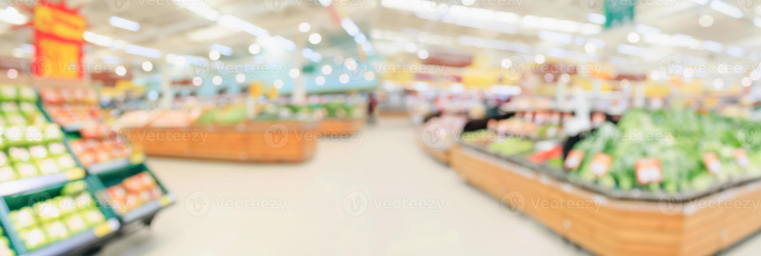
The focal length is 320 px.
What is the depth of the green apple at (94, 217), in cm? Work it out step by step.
Edges: (87, 209), (97, 224)
True span: about 13.0 cm
Span in the image = sqrt((97 - 87)^2 + (224 - 209)^2) = 18 px
Depth = focal length * true span / span in the image = 320 * 13.0 / 18 = 231.1 cm
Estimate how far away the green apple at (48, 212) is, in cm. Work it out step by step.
Edges: (35, 215), (58, 207)
True span: about 16.0 cm
Span in the image = sqrt((58 - 35)^2 + (215 - 207)^2) = 24 px
Depth = focal length * true span / span in the image = 320 * 16.0 / 24 = 213.3 cm
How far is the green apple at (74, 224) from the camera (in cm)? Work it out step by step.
Edges: (72, 213), (80, 231)
True span: about 13.3 cm
Span in the image = sqrt((80 - 72)^2 + (231 - 213)^2) = 20 px
Depth = focal length * true span / span in the image = 320 * 13.3 / 20 = 212.8 cm
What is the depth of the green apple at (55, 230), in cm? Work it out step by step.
Edges: (45, 234), (66, 227)
True span: about 14.1 cm
Span in the image = sqrt((66 - 45)^2 + (234 - 227)^2) = 22 px
Depth = focal length * true span / span in the image = 320 * 14.1 / 22 = 205.1 cm
